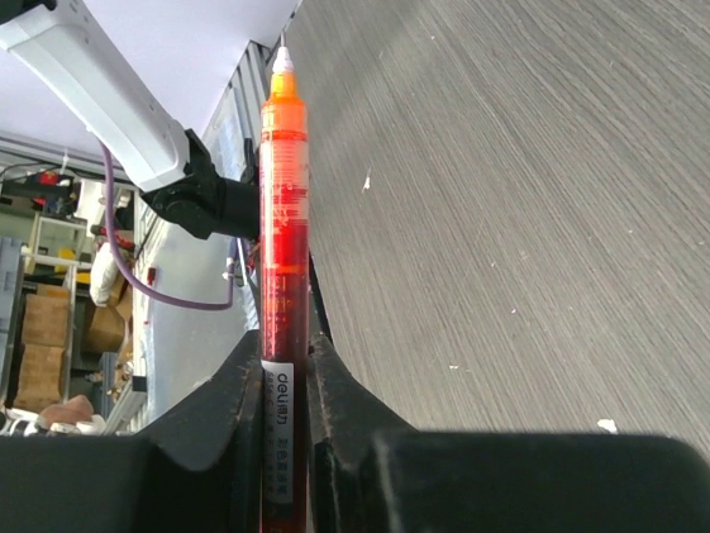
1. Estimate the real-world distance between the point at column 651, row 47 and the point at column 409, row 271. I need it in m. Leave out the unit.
0.201
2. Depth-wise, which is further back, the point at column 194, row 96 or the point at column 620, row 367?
point at column 194, row 96
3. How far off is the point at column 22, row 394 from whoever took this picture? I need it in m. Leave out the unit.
3.368
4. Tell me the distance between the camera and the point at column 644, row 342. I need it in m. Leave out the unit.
0.274
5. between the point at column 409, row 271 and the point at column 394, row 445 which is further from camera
point at column 409, row 271
